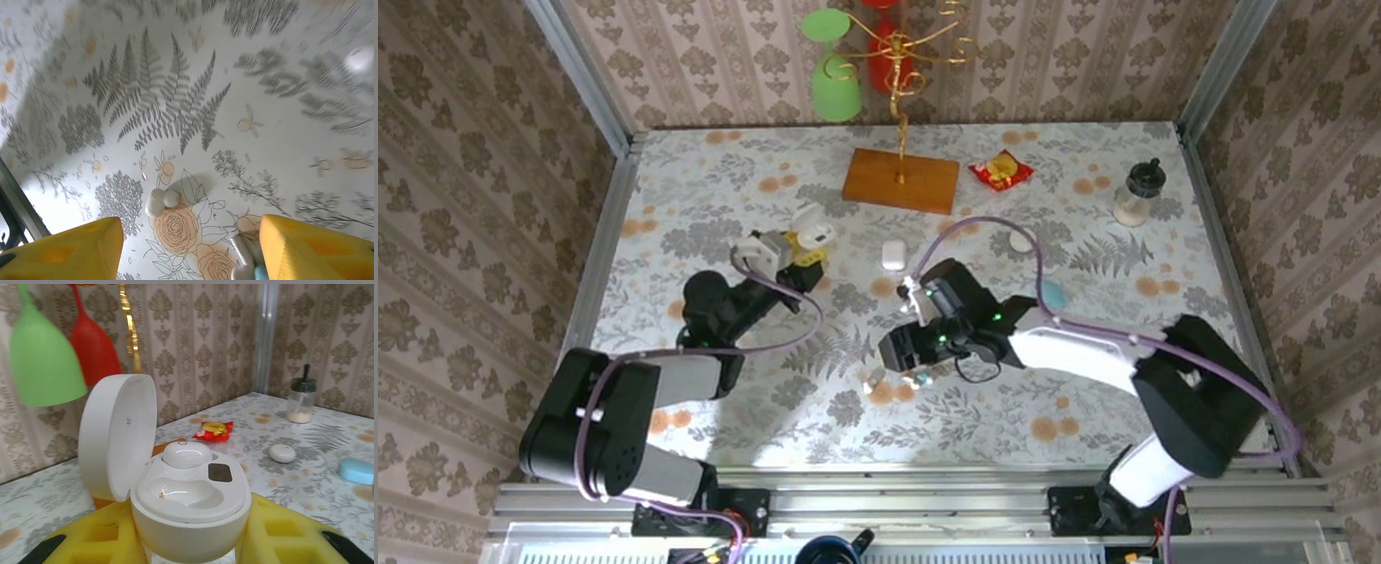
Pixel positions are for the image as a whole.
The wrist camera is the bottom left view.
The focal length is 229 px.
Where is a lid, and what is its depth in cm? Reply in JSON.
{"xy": [117, 436], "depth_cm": 7.9}
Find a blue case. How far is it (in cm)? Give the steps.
Location: (356, 470)
Opposite edges: (354, 482), (358, 460)
Span in pixels = √((358 − 354)² + (482 − 460)²) = 22 px
Actual span ≈ 3.9 cm
Distance = focal length × actual span / span in pixels = 229 × 3.9 / 22 = 40.6 cm
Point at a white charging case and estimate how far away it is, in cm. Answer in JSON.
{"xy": [193, 514], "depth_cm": 5.9}
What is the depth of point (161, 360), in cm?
57.9
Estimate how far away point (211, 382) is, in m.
0.730
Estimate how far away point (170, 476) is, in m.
0.081
